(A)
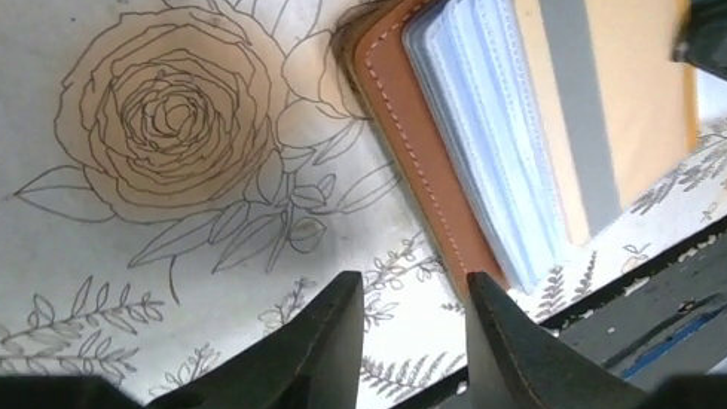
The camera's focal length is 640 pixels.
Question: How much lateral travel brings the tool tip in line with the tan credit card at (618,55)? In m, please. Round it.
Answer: My estimate is 0.05 m right.

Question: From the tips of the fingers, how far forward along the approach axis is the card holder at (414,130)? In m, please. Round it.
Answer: Estimated 0.02 m.

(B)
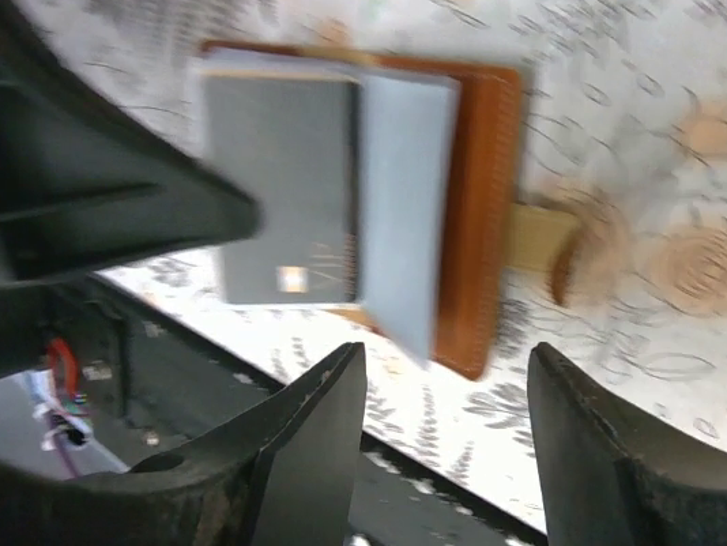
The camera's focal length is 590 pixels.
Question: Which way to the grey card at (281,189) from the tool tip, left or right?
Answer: Looks like left.

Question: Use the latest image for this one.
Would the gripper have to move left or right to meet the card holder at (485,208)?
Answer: Right, as far as I can tell.

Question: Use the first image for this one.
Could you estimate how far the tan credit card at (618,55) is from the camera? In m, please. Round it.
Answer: Maybe 0.16 m.

